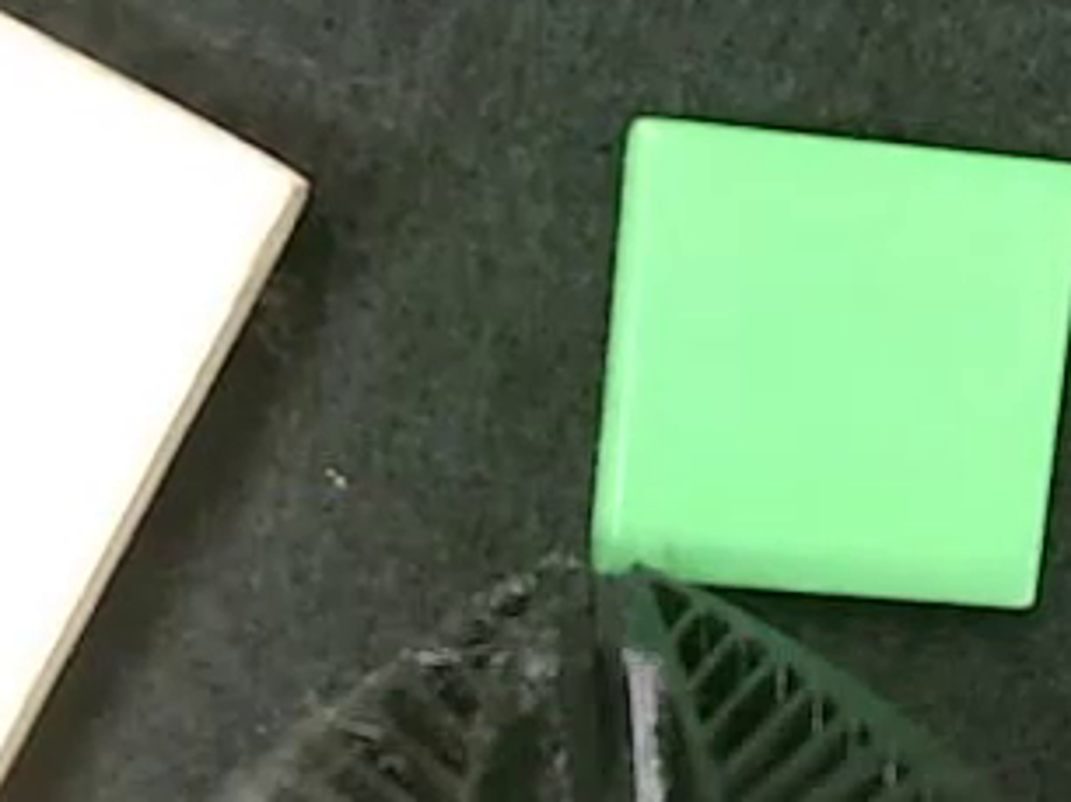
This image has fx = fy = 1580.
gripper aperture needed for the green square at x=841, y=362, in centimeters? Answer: The physical width of the green square at x=841, y=362 comes out to 3.7 cm.
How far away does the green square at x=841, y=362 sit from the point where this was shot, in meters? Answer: The camera sees the green square at x=841, y=362 at a depth of 0.125 m.
